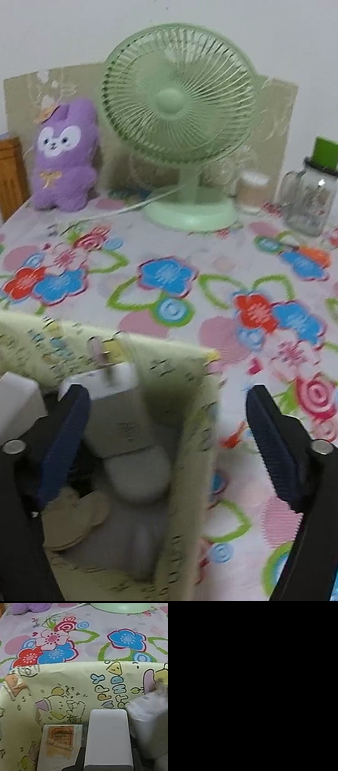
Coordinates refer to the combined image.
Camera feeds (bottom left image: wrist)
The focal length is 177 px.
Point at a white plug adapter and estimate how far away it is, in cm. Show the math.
Position in the image: (107, 747)
Edge pixels: (84, 759), (132, 760)
Size in the image = √((132 − 84)² + (760 − 759)²) = 48 px
True size ≈ 2.6 cm
Distance from the camera = focal length × true size ÷ size in the image = 177 × 2.6 ÷ 48 = 9.6 cm
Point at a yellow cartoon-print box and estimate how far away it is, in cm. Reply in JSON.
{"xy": [104, 675], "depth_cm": 14.3}
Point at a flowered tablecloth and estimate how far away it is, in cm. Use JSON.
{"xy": [133, 641], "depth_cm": 32.6}
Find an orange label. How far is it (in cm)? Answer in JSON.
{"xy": [60, 740], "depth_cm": 17.3}
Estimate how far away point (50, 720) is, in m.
0.185
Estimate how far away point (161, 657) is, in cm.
29.9
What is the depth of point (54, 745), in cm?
17.0
